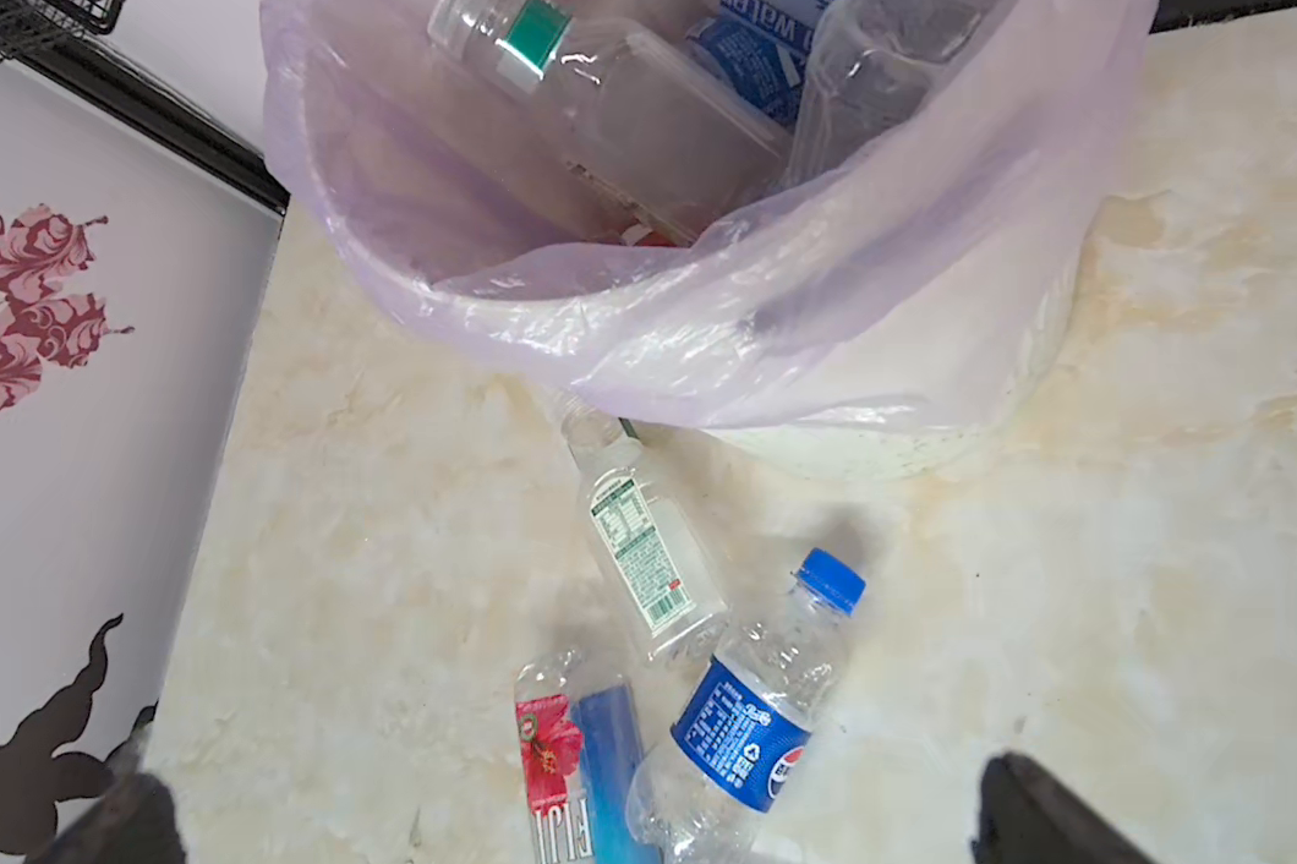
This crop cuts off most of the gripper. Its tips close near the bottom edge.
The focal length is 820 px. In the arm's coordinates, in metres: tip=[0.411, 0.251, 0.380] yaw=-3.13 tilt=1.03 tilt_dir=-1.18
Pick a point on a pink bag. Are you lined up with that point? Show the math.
Pink bag: pixel (833, 350)
Spot straight below the gripper: (986, 777)
Gap right in the picture ≈ 0.015 m, ignoring height (the point only appears left of the landing spot because of the viewpoint)
Gap up in the picture ≈ 0.092 m
Picture right, in the arm's axes = (cos(yaw), sin(yaw)) = (cos(-3.13), sin(-3.13)) = (-1.000, -0.012)
Picture up, in the arm's axes = (-sin(yaw), cos(yaw)) = (0.012, -1.000)
Move = gap right * picture right + gap up * picture up = 0.015 * (-1.000, -0.012) + 0.092 * (0.012, -1.000) = (-0.014, -0.092) m
Goal = tip + move = (0.411, 0.251) + (-0.014, -0.092) = (0.397, 0.159) m
Length of the move = sqrt((-0.014)^2 + (-0.092)^2) = 0.093 m
Lined up (within 0.02 m)? 0.093 >= 0.02, so no
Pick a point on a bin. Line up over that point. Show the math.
Bin: pixel (617, 71)
Spot straight below the gripper: (986, 777)
Gap right in the picture ≈ -0.058 m
Gap up in the picture ≈ 0.238 m
Picture right, in the arm's axes = (cos(yaw), sin(yaw)) = (cos(-3.13), sin(-3.13)) = (-1.000, -0.012)
Picture up, in the arm's axes = (-sin(yaw), cos(yaw)) = (0.012, -1.000)
Move = gap right * picture right + gap up * picture up = -0.058 * (-1.000, -0.012) + 0.238 * (0.012, -1.000) = (0.061, -0.237) m
Goal = tip + move = (0.411, 0.251) + (0.061, -0.237) = (0.472, 0.014) m
Length of the move = sqrt(0.061^2 + (-0.237)^2) = 0.245 m
Already lined up (within 0.02 m)? 0.245 >= 0.02, so no
